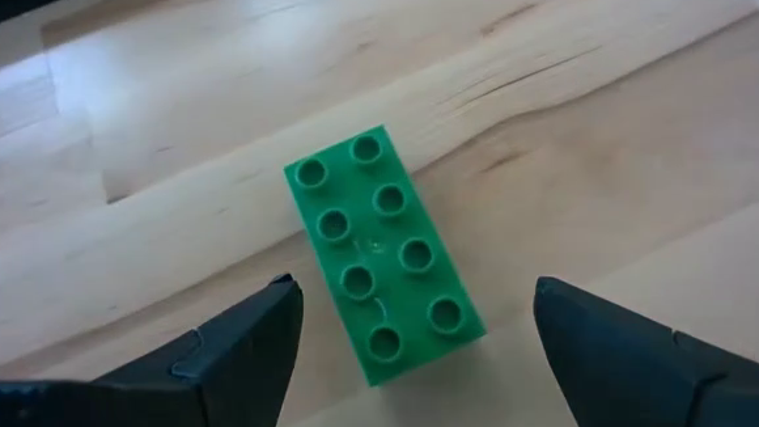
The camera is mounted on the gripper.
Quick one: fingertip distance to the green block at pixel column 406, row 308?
Roughly 0.8 cm.
